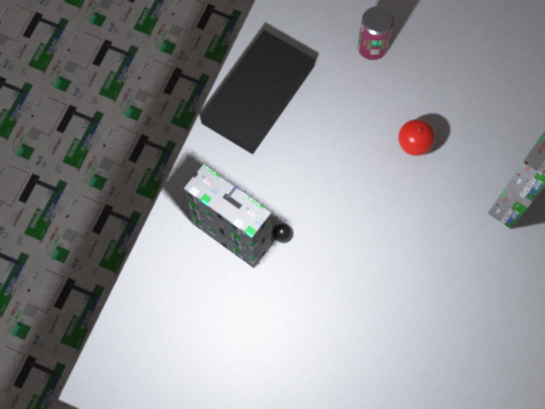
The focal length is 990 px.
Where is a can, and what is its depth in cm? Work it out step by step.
Position in the image: (375, 32)
Endpoints: (360, 29), (390, 36)
Size in pixels = sqrt((390 - 360)**2 + (36 - 29)**2) = 31 px
True size ~ 6.3 cm
Depth = focal length * true size / size in pixels = 990 * 6.3 / 31 = 201.2 cm
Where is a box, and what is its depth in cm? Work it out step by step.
Position in the image: (257, 91)
Endpoints: (225, 138), (290, 45)
Size in pixels = sqrt((290 - 225)**2 + (138 - 45)**2) = 113 px
True size ~ 24.7 cm
Depth = focal length * true size / size in pixels = 990 * 24.7 / 113 = 216.4 cm
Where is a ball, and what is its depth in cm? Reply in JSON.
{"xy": [282, 232], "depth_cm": 196.4}
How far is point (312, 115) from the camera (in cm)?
208.7
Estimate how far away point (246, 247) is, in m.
1.867
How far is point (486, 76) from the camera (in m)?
2.117
